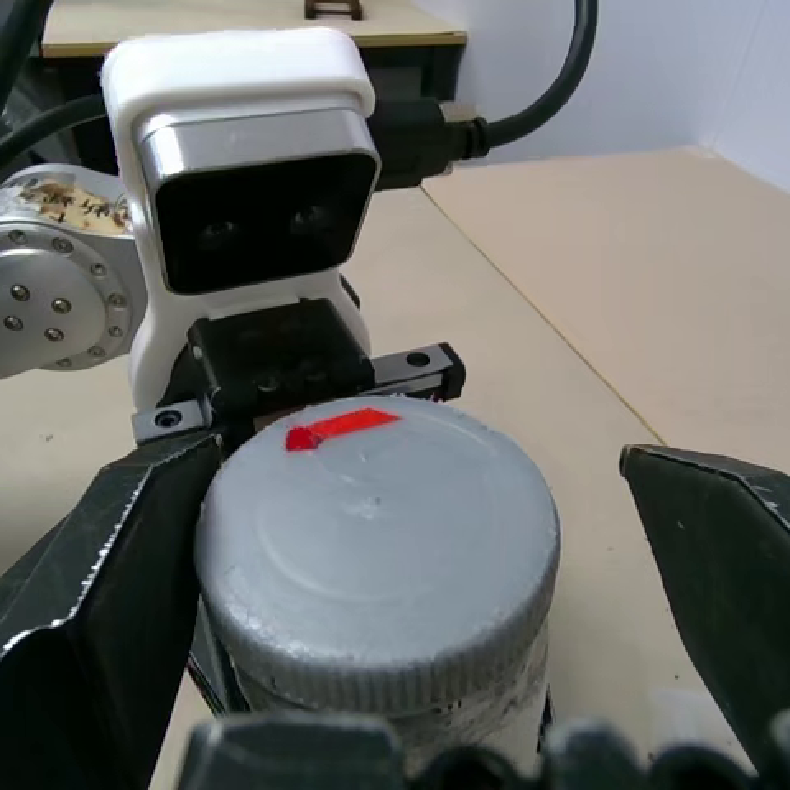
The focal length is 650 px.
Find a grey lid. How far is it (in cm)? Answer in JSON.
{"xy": [376, 566], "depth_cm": 7.8}
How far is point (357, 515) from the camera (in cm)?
8.5
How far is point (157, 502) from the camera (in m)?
0.071
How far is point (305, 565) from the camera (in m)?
0.079
